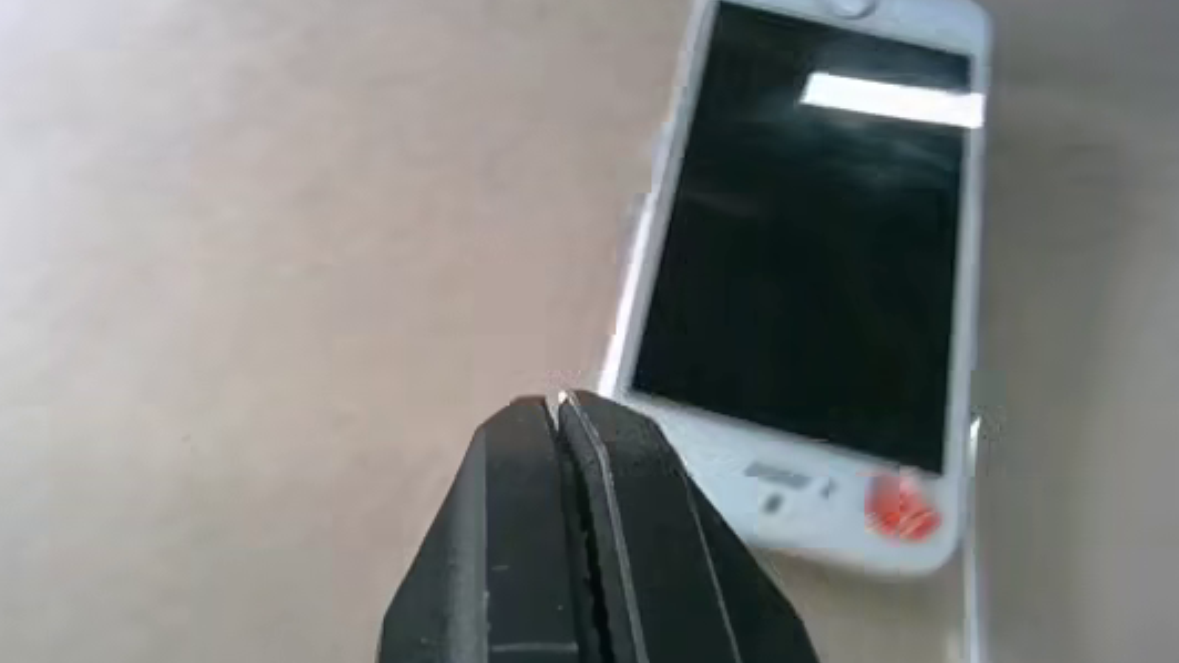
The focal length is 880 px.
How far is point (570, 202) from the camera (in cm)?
17.6
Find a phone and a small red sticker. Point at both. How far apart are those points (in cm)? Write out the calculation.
Phone: at (856, 120), depth: about 16.9 cm
Small red sticker: at (900, 508), depth: about 13.7 cm
Offset in the image plane: about 7.1 cm
Depth offset = 16.9 - 13.7 = 3.2 cm
Straight-line distance = sqrt(offset in the image plane^2 + depth offset^2) = sqrt(7.1^2 + 3.2^2) = 7.8 cm
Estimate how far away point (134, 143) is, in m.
0.183
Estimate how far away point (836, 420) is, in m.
0.143
